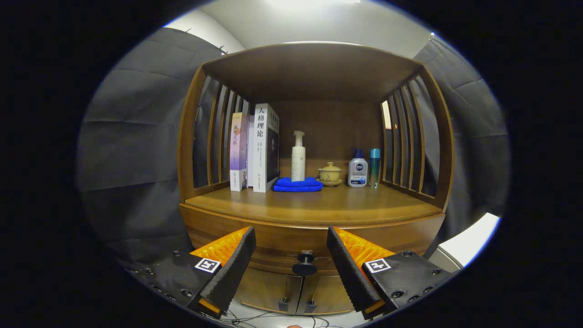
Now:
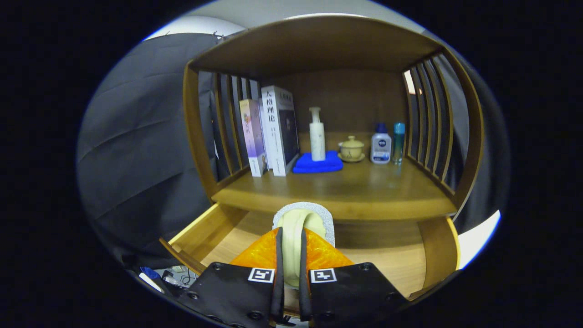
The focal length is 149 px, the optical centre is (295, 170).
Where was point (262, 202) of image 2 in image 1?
[239, 209]
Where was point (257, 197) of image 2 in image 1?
[234, 204]
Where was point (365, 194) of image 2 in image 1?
[347, 206]
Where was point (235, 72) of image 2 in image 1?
[234, 87]
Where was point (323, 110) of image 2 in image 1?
[306, 137]
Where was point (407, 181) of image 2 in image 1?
[385, 196]
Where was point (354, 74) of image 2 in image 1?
[337, 106]
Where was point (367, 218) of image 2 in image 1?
[355, 223]
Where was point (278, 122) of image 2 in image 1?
[265, 138]
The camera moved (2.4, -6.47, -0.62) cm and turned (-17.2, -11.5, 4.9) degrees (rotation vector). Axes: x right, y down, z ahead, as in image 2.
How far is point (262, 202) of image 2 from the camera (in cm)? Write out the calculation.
Same point in image 1: (239, 209)
Lens distortion: too large to triangulate
Depth by eye: about 28.4 cm
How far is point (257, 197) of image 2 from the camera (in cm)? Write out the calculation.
Same point in image 1: (234, 204)
Lens distortion: too large to triangulate
Depth by eye: about 30.3 cm
